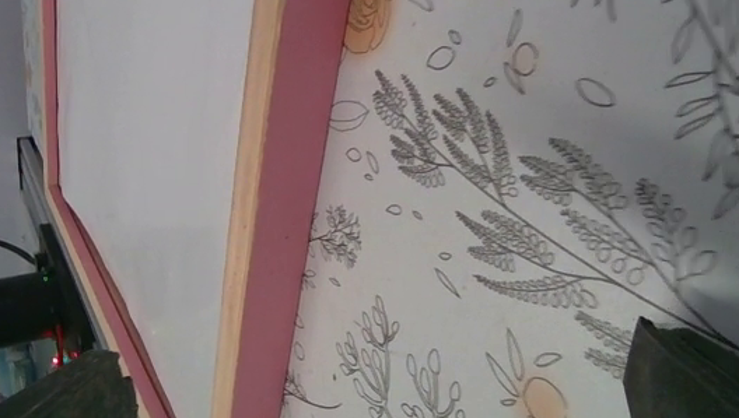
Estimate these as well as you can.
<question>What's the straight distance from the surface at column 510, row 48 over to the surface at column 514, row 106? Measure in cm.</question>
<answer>1.1</answer>
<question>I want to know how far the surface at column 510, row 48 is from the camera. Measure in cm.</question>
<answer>11.5</answer>
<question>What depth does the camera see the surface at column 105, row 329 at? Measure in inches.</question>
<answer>14.9</answer>
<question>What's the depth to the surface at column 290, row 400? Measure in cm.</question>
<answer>21.7</answer>
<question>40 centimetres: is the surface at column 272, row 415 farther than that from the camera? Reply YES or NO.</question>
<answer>NO</answer>
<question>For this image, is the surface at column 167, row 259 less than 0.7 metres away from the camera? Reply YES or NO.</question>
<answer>YES</answer>
